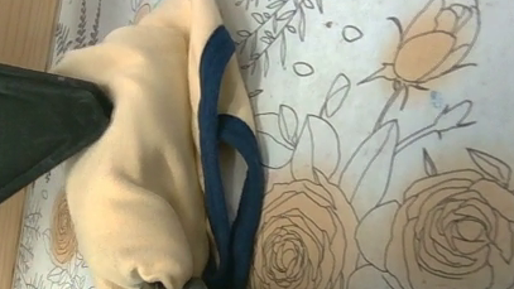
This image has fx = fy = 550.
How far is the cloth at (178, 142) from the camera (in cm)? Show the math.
Physical size: about 4.9 cm
Endpoints: (81, 153), (254, 135)
Size in pixels = sqrt((254 - 81)^2 + (153 - 135)^2) = 174 px
Depth = focal length * physical size / size in pixels = 550 * 4.9 / 174 = 15.5 cm
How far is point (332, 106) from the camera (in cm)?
12.8
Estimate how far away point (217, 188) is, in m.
0.144
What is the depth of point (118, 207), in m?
0.143
